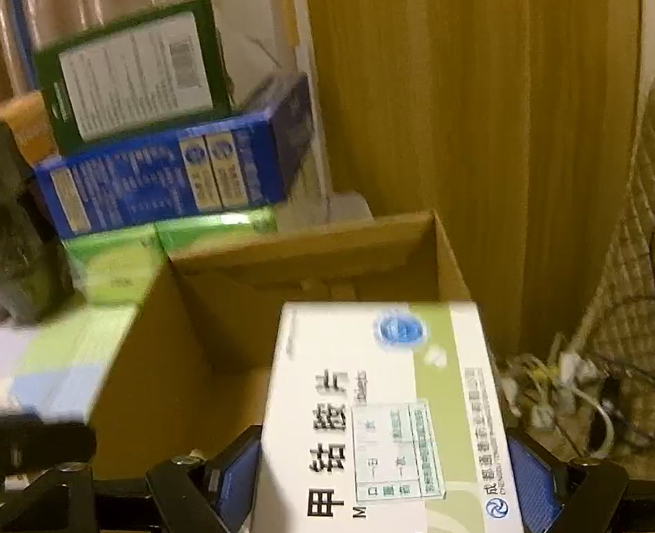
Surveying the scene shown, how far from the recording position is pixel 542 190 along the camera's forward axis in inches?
29.63

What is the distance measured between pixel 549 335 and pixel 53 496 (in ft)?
3.127

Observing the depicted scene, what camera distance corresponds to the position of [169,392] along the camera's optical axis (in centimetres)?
34.4

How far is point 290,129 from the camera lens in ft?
1.693

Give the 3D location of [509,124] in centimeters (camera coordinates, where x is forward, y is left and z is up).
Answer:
(69.1, -25.5, 20.7)

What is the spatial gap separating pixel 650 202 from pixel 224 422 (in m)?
0.597

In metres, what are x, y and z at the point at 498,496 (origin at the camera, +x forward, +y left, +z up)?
(0.106, -0.039, -0.053)

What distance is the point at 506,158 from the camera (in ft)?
2.350

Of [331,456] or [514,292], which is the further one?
[514,292]

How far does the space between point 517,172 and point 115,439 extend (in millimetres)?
659

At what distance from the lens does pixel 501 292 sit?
837 mm

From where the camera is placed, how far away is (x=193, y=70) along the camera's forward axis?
17.12 inches

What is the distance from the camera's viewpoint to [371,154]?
0.695 m

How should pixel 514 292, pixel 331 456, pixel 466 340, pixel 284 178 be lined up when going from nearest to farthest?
1. pixel 331 456
2. pixel 466 340
3. pixel 284 178
4. pixel 514 292

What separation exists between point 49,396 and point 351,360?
440 mm

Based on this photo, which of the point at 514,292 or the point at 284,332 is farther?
the point at 514,292

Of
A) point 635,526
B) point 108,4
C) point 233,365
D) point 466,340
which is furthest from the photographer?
point 108,4

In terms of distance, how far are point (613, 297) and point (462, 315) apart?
65.7cm

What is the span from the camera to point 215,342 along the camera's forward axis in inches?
16.49

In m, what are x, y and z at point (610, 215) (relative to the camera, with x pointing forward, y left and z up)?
(0.790, -0.478, 0.096)

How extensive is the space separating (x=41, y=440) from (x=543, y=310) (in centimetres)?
88.6

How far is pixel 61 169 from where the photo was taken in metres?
0.486
